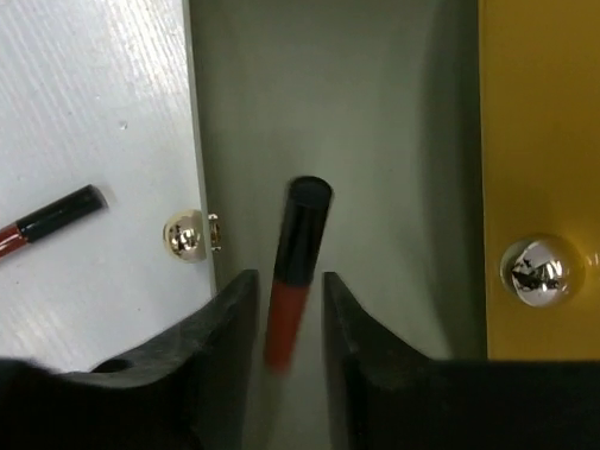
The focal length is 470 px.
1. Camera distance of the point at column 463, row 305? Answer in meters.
0.248
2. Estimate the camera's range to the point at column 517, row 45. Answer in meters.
0.143
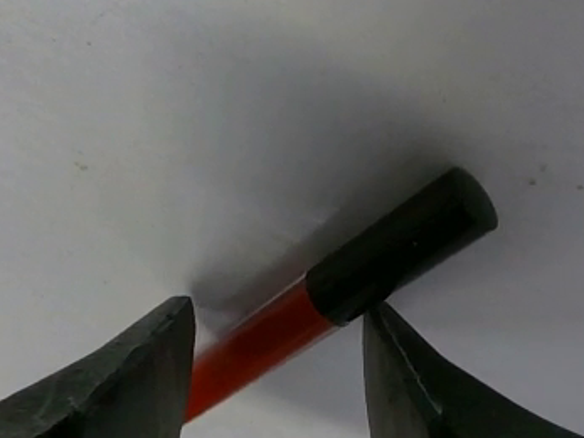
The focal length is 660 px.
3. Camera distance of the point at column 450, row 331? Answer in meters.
0.148
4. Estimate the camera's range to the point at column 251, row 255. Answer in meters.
0.141
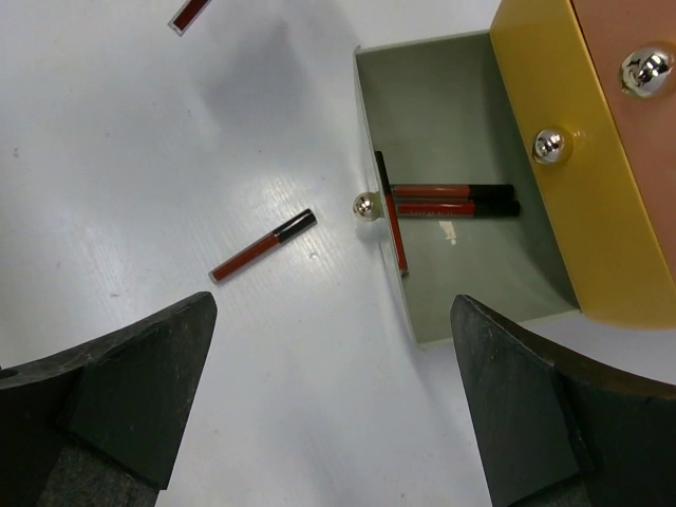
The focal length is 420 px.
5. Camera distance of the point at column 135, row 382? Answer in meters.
0.096
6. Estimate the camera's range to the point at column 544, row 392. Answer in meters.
0.080
